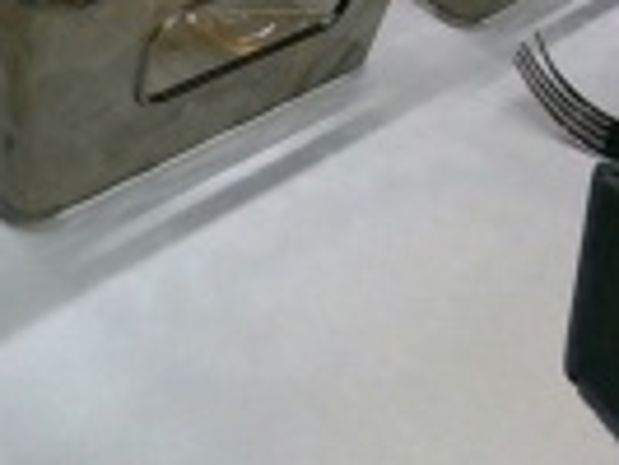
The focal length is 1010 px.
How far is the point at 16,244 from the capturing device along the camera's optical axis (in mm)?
263

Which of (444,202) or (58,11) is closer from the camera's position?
(58,11)

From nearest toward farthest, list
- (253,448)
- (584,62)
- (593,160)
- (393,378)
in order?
(253,448) < (393,378) < (593,160) < (584,62)

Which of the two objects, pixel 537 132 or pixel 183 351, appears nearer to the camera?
pixel 183 351

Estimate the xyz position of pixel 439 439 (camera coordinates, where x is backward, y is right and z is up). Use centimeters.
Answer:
(-26.1, 3.0, -5.0)

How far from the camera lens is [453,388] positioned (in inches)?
10.75

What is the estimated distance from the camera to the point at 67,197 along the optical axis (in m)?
0.27

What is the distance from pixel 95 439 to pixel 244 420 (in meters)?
0.04

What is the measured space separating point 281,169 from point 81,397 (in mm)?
104

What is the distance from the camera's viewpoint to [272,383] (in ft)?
0.84

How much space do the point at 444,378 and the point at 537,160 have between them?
0.334 ft

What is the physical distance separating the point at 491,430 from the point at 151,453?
0.09 meters

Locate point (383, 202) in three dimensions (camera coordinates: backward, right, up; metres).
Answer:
(-0.314, 0.021, 0.009)

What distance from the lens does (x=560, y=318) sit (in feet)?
0.99

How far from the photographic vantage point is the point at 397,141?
33.5 centimetres

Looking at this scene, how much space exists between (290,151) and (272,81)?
0.02 metres

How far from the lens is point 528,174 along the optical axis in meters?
0.34

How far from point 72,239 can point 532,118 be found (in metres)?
0.17

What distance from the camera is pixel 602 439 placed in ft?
0.90

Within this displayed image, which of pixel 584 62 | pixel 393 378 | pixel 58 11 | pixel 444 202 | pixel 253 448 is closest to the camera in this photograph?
pixel 58 11

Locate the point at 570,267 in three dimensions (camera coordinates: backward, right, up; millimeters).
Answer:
(-316, 74, -10)

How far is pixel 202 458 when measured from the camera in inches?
9.36

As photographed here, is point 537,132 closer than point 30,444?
No
